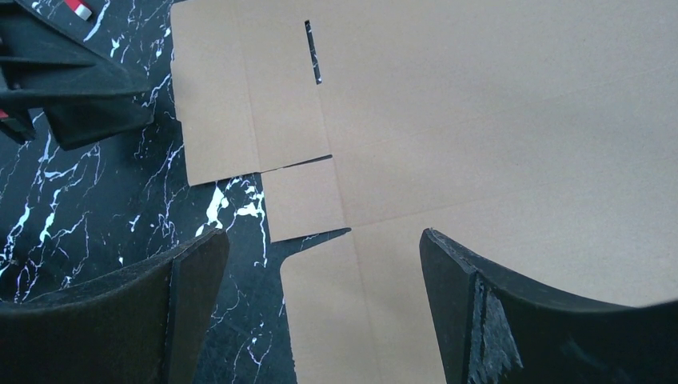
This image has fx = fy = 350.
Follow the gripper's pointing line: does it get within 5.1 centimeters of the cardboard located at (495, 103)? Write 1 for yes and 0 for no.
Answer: 0
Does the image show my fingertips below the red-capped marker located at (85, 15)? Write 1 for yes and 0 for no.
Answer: 1.
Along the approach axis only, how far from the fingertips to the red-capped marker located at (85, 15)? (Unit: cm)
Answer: 29.3 centimeters.
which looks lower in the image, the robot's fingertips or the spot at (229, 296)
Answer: The spot at (229, 296).
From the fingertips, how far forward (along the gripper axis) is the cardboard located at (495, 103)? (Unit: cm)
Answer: 12.3 centimeters.
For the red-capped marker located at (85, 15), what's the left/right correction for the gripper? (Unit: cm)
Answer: 25.2 centimeters to the left.
